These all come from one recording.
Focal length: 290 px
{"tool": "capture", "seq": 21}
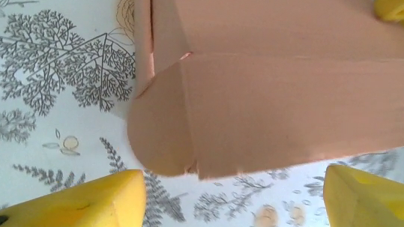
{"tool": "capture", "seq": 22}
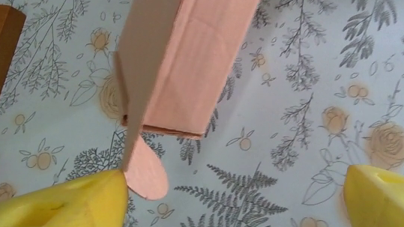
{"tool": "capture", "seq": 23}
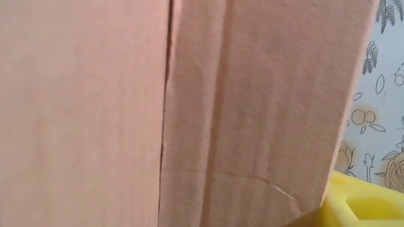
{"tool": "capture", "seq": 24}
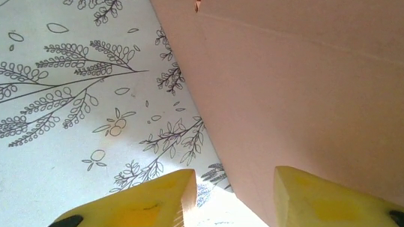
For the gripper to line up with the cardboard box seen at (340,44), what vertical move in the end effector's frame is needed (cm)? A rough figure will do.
up 5
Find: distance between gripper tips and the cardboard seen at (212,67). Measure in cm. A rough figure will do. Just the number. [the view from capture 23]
5
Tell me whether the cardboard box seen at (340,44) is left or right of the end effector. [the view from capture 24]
right
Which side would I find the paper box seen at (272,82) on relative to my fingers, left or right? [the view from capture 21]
right
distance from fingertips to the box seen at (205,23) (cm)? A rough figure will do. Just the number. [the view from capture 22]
6
